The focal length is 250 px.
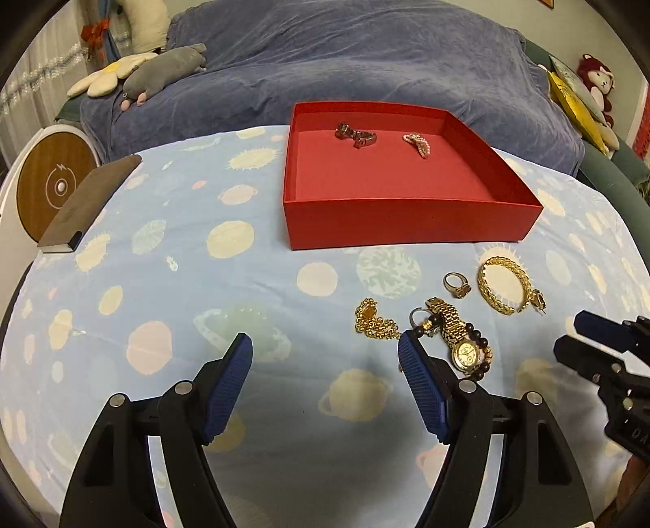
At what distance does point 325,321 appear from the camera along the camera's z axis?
167mm

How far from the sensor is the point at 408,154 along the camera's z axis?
296mm

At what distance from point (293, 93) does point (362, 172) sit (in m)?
0.583

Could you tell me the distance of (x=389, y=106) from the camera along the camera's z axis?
0.304 meters

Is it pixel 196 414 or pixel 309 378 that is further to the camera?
pixel 309 378

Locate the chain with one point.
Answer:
[374, 322]

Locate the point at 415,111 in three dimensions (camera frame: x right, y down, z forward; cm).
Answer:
(13.6, -24.5, 30.9)

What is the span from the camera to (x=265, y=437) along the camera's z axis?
0.122 m

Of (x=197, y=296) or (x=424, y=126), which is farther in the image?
(x=424, y=126)

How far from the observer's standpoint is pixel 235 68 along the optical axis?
72.9cm

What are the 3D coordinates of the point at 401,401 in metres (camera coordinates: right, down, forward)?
(0.045, 0.079, 0.135)

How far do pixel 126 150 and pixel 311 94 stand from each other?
76.4cm

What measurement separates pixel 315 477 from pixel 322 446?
0.021 m

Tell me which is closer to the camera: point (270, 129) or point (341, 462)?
point (341, 462)

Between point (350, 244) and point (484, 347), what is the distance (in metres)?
0.131

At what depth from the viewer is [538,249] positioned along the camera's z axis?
0.207 metres

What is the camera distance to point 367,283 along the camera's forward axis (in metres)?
0.183

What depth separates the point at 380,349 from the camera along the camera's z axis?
155 mm
